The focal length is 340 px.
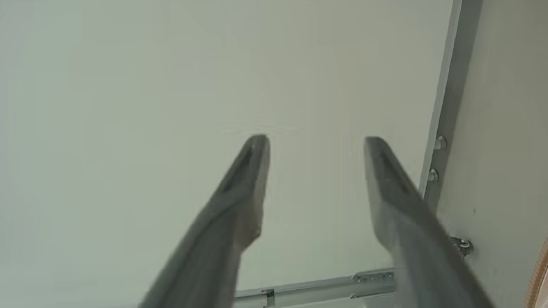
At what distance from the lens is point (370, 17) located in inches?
24.58

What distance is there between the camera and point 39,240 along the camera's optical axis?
0.842 meters

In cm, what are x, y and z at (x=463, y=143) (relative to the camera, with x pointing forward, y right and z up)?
(76.9, 44.3, 2.2)

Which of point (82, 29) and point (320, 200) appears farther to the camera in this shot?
point (320, 200)

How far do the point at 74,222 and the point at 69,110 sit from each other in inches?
11.18

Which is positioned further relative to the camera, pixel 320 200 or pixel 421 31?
pixel 320 200

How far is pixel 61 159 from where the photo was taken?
2.413ft

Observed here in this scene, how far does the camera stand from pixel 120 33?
0.614m

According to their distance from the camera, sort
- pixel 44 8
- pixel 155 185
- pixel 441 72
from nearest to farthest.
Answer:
1. pixel 44 8
2. pixel 441 72
3. pixel 155 185

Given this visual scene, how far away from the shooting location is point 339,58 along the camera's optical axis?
26.14 inches

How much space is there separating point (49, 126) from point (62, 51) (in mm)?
159

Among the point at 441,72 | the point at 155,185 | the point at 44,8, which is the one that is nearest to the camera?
the point at 44,8

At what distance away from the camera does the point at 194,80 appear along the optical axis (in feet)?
2.195

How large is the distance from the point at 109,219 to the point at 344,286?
2.095 feet

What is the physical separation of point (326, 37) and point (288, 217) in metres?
0.452

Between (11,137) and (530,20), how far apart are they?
3.231 ft

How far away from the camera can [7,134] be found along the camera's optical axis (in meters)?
0.696

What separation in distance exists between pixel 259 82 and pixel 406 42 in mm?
307

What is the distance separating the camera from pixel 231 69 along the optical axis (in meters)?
0.662

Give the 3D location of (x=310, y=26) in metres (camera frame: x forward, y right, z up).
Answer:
(0.628, 0.069, 0.241)

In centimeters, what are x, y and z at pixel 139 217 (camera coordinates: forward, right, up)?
(83.2, -30.7, -14.4)

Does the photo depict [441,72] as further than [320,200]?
No

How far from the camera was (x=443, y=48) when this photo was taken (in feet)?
2.179
